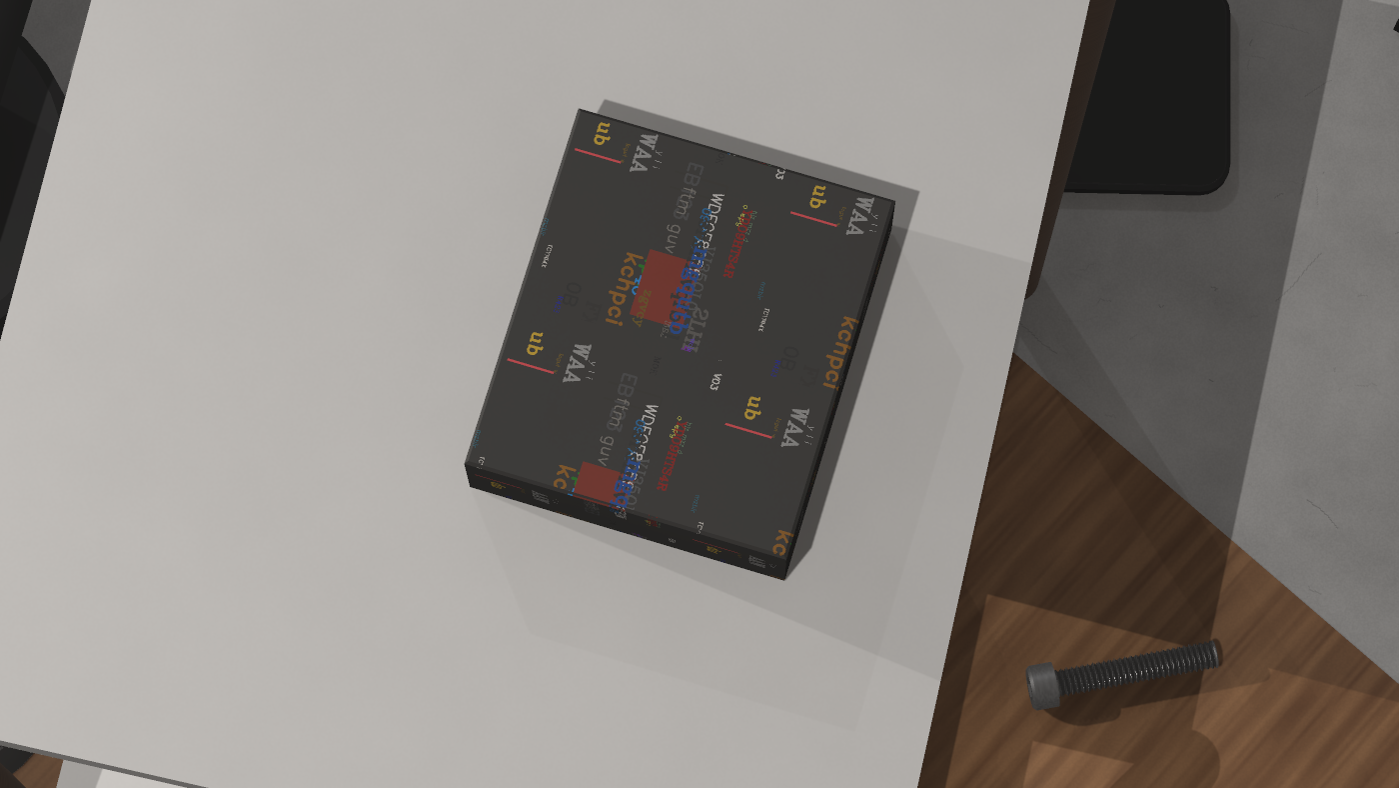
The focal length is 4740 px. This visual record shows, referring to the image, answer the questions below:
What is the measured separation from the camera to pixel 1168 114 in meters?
1.67

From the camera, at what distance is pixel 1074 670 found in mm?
1623

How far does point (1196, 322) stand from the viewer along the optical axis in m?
1.66

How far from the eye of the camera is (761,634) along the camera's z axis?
1133mm

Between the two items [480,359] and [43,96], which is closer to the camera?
[480,359]

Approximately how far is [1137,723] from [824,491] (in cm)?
51.0

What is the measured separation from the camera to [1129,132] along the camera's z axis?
5.463 feet

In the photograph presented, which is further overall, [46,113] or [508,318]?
[46,113]

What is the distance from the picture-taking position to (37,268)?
115.3cm

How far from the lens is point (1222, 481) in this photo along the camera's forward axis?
164.7cm

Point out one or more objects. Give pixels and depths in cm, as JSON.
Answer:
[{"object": "bolt", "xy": [1114, 672], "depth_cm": 162.0}]

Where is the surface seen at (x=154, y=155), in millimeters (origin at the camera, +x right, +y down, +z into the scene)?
(-133, -58, 1159)

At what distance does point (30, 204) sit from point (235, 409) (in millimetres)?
508

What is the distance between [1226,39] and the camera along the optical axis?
1.67m

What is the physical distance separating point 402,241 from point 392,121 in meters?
0.03

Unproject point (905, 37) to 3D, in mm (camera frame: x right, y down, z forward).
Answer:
(51, -87, 1165)

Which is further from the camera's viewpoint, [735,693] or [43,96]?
[43,96]

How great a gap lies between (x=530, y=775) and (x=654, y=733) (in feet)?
0.10
